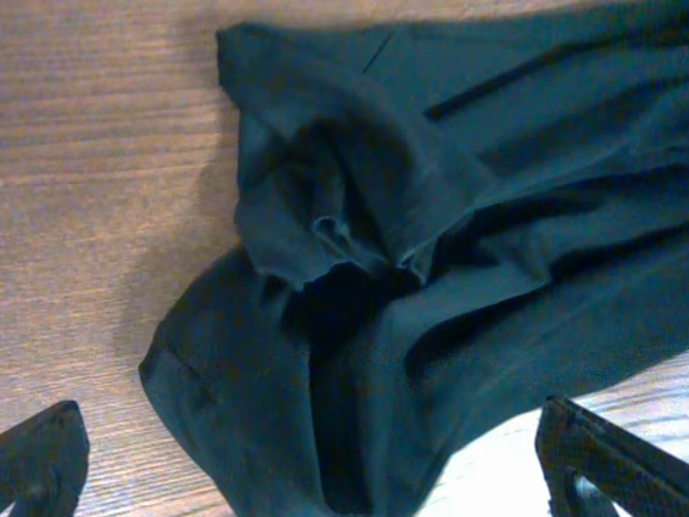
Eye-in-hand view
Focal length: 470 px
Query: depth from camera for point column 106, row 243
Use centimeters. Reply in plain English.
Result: Point column 106, row 243 sits about 18.9 centimetres away.
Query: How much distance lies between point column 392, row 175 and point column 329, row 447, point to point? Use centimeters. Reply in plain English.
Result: That's roughly 9.4 centimetres.
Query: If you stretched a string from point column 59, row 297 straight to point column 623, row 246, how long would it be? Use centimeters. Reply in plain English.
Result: approx 24.9 centimetres
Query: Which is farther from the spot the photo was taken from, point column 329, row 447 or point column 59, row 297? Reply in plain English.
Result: Looks like point column 59, row 297.
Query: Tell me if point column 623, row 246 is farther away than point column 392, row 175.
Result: Yes
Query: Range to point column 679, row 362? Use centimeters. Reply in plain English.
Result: Somewhere near 24.3 centimetres.
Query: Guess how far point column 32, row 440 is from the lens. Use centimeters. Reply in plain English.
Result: Roughly 7.4 centimetres.
